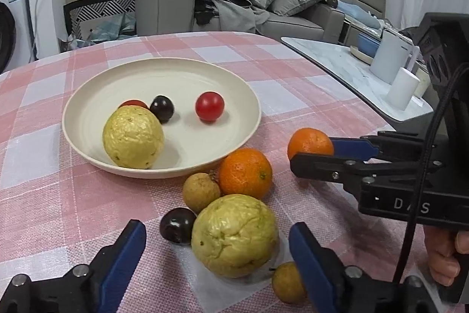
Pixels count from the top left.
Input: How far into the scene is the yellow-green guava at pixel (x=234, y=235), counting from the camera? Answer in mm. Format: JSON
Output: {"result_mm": 108}
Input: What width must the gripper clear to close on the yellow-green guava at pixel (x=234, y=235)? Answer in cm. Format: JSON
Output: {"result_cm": 4.6}
